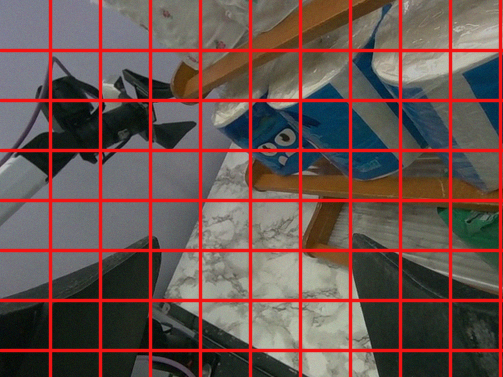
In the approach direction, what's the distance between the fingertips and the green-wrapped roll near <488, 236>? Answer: About 27 mm
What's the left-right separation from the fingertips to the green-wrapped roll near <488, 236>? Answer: Right by 141 mm
